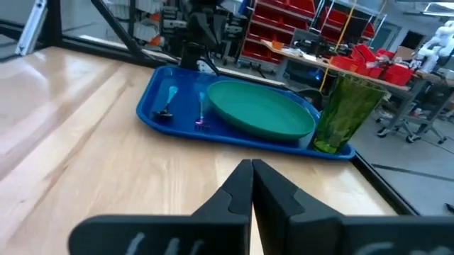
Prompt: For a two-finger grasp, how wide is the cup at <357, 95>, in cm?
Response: 7.2 cm

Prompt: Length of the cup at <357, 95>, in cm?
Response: 14.7 cm

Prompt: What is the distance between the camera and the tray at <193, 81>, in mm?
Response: 620 mm

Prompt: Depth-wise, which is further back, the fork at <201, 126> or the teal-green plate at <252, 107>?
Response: the teal-green plate

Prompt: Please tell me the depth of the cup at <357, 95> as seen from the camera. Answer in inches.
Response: 15.4 in

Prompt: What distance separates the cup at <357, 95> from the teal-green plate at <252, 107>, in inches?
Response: 9.1 in

